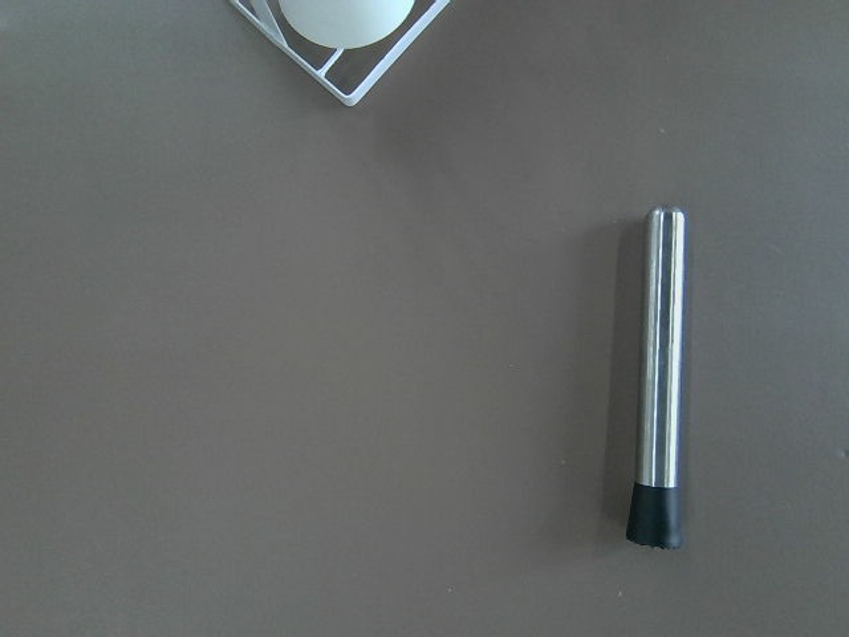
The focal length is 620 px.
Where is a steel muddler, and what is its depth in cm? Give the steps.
Position in the image: (659, 373)
Edge pixels: (653, 547), (661, 208)
Apparent size = √((661 - 653)² + (547 - 208)²) = 339 px
Real size ≈ 21.0 cm
Distance from the camera = focal length × real size / apparent size = 620 × 21.0 / 339 = 38.4 cm
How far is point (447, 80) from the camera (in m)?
0.404
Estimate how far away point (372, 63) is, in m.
0.403
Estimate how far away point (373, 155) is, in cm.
40.2
